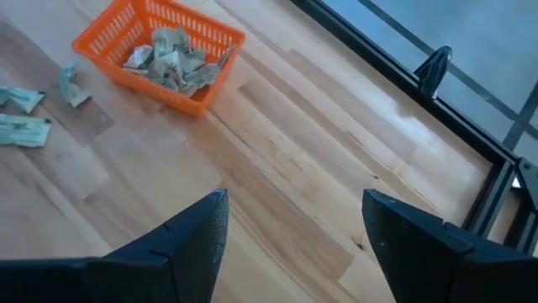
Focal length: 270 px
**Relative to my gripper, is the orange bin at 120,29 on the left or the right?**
left

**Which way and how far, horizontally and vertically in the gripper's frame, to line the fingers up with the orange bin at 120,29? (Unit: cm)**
19.1 cm left and 7.9 cm up

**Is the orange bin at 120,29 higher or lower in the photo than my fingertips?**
higher

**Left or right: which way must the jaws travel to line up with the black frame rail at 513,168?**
right

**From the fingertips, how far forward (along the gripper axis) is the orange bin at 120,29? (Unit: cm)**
approx. 25.6 cm

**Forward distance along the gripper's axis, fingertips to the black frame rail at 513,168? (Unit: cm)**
approx. 23.9 cm

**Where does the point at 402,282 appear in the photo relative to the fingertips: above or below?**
below

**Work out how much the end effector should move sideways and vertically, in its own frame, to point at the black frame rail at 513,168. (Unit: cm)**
31.4 cm right and 9.3 cm down

